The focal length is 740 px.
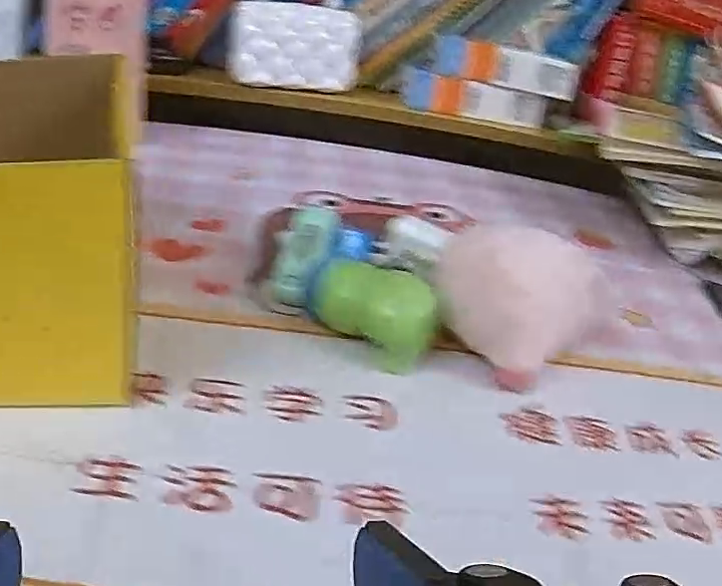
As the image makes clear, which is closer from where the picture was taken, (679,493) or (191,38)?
(679,493)

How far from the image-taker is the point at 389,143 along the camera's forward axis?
758mm

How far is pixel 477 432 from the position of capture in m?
0.358

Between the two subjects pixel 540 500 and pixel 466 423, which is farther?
pixel 466 423

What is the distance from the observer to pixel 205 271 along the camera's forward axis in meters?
0.447

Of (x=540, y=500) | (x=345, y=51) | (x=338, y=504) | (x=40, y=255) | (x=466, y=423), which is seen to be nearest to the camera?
(x=40, y=255)

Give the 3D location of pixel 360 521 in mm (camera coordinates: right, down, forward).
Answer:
(2, 91, 290)

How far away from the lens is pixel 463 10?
0.753 meters

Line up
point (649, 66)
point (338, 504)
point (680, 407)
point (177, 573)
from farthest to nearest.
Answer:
point (649, 66), point (680, 407), point (338, 504), point (177, 573)

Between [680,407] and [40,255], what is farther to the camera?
[680,407]

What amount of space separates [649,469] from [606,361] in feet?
0.333

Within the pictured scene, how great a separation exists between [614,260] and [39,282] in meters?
0.470

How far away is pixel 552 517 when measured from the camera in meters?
0.314

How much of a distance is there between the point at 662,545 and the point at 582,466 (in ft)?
0.191

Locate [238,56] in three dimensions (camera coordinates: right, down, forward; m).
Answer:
(-0.111, -0.233, 0.699)

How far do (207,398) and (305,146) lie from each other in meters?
0.410

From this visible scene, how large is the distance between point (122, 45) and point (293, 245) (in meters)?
0.275

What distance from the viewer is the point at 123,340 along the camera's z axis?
303 millimetres

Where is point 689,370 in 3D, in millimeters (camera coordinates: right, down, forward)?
(221, 45, 460)

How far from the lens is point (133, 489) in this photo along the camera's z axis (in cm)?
27.8

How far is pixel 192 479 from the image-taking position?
29.1 centimetres

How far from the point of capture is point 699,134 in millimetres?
577

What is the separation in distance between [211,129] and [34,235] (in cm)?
46.1
